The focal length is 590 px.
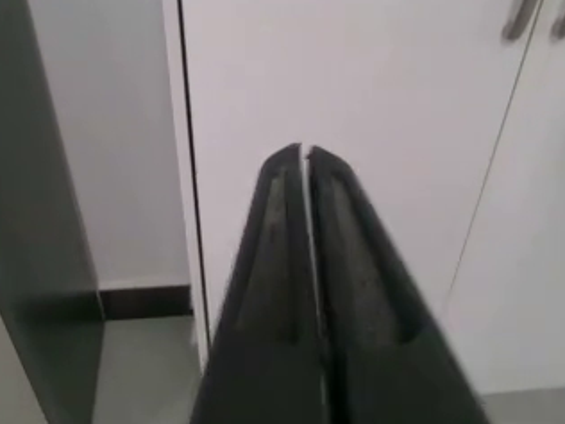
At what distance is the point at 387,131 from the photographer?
45.5cm

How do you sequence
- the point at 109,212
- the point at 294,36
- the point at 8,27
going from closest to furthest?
the point at 294,36
the point at 8,27
the point at 109,212

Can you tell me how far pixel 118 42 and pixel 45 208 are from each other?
0.213 m

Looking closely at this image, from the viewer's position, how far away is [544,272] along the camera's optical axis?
598 millimetres

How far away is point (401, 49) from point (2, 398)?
0.544m

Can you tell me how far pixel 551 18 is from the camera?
1.387 ft

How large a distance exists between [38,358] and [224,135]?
363mm

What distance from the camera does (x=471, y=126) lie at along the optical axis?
0.466 m

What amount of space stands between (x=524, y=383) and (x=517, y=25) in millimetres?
496

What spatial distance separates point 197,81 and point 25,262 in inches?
12.58

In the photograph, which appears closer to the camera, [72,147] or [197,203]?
[197,203]

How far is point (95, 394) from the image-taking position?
2.830 feet

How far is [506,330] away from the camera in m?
0.657

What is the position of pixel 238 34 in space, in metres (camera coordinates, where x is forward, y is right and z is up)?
(0.396, -0.030, 0.122)

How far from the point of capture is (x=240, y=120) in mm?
431

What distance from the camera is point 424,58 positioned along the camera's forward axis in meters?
0.425

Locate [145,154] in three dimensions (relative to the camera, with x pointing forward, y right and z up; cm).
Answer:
(77.0, -18.2, 7.7)

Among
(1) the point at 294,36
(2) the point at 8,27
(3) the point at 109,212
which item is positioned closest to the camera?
(1) the point at 294,36

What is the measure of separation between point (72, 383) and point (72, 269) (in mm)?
148

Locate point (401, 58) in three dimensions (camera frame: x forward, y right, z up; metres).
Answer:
(0.422, 0.086, 0.112)

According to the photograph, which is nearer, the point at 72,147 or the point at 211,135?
the point at 211,135

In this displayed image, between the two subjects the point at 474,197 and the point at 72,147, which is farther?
the point at 72,147

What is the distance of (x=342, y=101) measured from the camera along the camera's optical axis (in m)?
0.433
